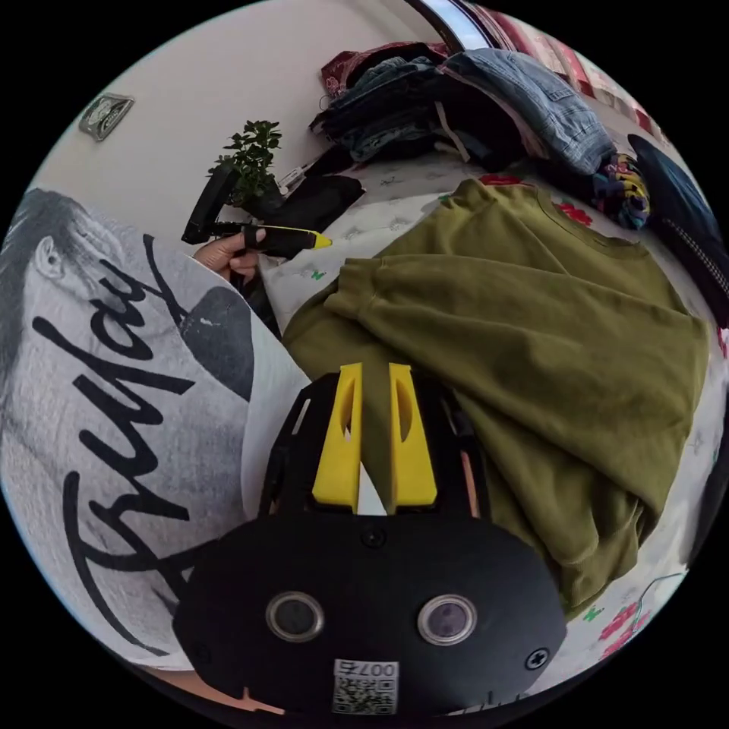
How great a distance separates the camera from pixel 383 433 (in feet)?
0.767

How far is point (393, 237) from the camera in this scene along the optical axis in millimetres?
361

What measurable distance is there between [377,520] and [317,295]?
35.6cm

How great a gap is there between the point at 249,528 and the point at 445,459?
0.065 metres

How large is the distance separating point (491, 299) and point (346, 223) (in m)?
0.419

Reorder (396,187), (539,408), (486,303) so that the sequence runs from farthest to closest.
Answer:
(396,187), (486,303), (539,408)

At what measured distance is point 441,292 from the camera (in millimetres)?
247

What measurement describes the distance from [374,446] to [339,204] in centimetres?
58.0

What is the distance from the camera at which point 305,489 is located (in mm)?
61

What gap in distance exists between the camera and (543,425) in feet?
0.501

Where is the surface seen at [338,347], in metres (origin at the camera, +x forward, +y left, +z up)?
(0.298, 0.038, 0.034)

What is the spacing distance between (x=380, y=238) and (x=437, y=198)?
0.539ft

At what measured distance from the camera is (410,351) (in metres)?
0.252

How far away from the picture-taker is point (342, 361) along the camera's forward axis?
28.8cm

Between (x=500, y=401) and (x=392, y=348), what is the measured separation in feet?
0.461

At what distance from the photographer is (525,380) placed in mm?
170

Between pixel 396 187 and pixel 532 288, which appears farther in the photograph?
pixel 396 187

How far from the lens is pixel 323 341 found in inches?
12.39

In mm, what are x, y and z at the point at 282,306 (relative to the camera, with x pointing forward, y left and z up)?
(436, 181, 142)

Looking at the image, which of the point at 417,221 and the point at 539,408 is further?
the point at 417,221

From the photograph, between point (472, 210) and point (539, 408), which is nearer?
point (539, 408)

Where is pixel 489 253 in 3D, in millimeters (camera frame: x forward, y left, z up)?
(240, -173, 164)

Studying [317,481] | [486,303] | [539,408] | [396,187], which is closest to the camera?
[317,481]
